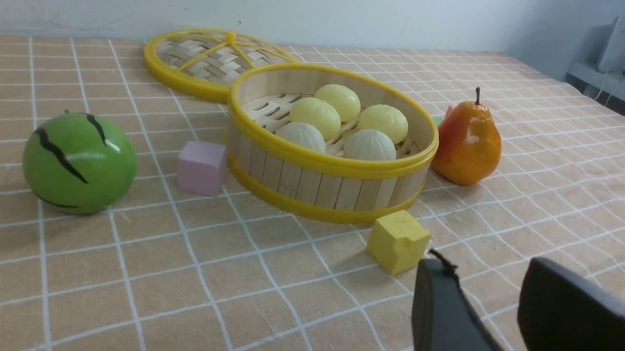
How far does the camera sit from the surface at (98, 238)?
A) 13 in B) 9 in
A) 13 in
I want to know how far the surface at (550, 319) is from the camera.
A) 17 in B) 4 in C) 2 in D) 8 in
B) 4 in
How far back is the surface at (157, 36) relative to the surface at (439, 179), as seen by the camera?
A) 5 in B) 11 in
A) 5 in
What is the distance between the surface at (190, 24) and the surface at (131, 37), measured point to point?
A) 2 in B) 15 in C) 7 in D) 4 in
D) 4 in
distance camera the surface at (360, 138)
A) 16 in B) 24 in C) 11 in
A) 16 in
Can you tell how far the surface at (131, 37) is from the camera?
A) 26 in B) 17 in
A) 26 in
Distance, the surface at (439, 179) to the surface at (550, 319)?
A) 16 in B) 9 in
A) 16 in
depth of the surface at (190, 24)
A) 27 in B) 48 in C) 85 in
A) 27 in
